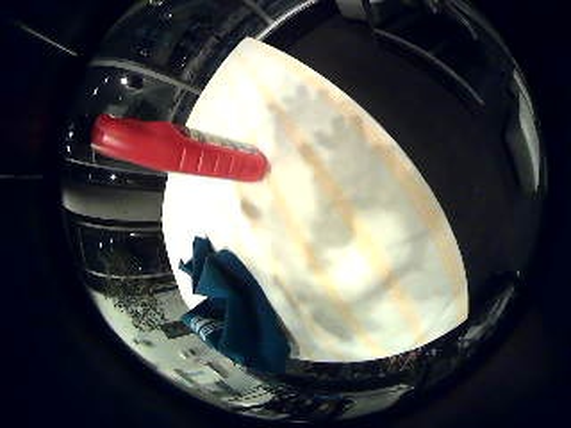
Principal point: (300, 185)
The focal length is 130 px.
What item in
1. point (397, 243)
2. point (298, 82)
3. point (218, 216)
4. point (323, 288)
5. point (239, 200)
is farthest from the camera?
point (218, 216)

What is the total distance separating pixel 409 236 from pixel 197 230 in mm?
461

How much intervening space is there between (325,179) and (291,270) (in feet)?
0.406

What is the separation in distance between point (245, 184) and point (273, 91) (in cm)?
16.5

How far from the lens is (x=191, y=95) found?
156.5cm

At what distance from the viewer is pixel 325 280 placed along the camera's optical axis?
13.0cm

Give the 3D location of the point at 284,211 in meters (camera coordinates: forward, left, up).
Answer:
(0.166, 0.023, -0.041)

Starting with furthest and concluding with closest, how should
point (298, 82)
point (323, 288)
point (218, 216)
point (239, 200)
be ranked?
point (218, 216), point (239, 200), point (298, 82), point (323, 288)

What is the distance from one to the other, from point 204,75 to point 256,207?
3.093 meters

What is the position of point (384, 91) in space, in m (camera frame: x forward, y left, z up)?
(0.184, -0.141, 0.151)

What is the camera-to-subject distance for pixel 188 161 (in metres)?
0.092

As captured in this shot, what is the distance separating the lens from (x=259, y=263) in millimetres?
179

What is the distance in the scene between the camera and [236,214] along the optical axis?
21.3 cm

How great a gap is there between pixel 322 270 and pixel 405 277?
0.091 m

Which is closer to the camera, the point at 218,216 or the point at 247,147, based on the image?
the point at 247,147

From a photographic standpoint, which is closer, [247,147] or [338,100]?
[338,100]

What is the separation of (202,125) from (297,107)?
0.378 metres

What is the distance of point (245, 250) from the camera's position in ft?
0.644

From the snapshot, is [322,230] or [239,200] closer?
[322,230]

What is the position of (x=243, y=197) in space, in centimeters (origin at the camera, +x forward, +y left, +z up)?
(20.7, 9.7, -2.9)

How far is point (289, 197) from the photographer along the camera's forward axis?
164 mm

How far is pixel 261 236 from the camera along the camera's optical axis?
0.181m

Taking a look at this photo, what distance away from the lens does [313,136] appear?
157 mm
